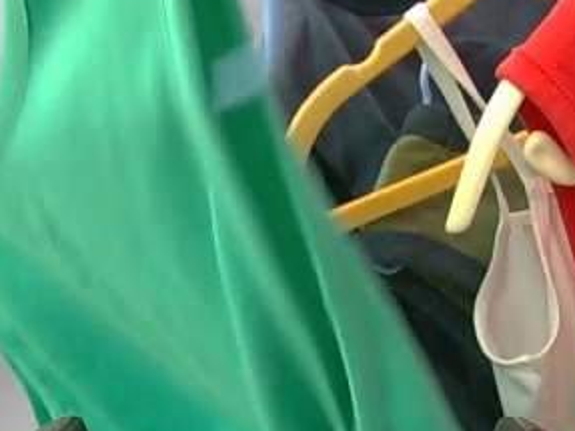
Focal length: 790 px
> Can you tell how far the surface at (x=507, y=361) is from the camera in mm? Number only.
370
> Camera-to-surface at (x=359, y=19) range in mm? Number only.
388
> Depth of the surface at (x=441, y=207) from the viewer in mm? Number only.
357
